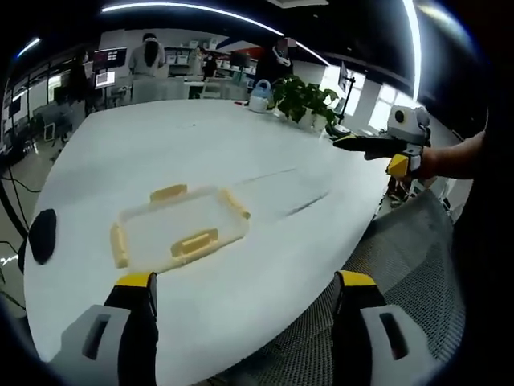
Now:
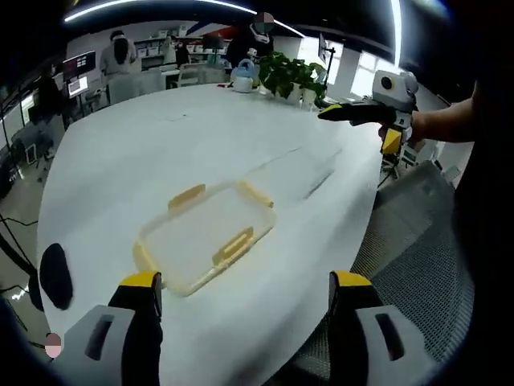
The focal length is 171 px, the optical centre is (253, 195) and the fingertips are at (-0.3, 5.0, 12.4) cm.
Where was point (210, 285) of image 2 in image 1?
[167, 275]
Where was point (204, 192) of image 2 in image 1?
[185, 193]
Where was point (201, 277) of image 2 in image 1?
[158, 265]
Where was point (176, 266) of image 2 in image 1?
[142, 249]
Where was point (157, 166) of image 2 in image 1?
[154, 164]
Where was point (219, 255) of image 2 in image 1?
[178, 247]
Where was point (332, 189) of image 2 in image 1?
[320, 211]
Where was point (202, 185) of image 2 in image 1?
[184, 185]
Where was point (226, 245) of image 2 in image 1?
[185, 239]
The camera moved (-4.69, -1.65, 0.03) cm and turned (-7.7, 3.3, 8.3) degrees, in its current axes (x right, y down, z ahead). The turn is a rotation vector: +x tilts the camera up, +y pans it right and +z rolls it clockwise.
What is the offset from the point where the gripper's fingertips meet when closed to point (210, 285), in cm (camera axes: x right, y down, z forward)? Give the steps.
Match in image 1: (167, 275)
Lens distortion: too large to triangulate
Estimated depth ~ 16.0 cm
Right of the camera ~ -4.7 cm
Down from the camera ~ 9.7 cm
Offset = (right, down, depth) - fingertips = (-4.7, 9.7, 16.0) - (-0.3, 5.0, 12.4) = (-4.4, 4.7, 3.6) cm
If I closed now, would that point be between the fingertips? no
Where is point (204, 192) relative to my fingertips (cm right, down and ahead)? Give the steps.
Match in image 1: (185, 193)
Lens distortion: too large to triangulate
Estimated depth ~ 24.3 cm
Right of the camera ~ -7.2 cm
Down from the camera ~ -0.4 cm
Offset = (right, down, depth) - fingertips = (-7.2, -0.4, 24.3) - (-0.3, 5.0, 12.4) = (-6.9, -5.4, 11.9) cm
If I closed now, would that point be between the fingertips? no
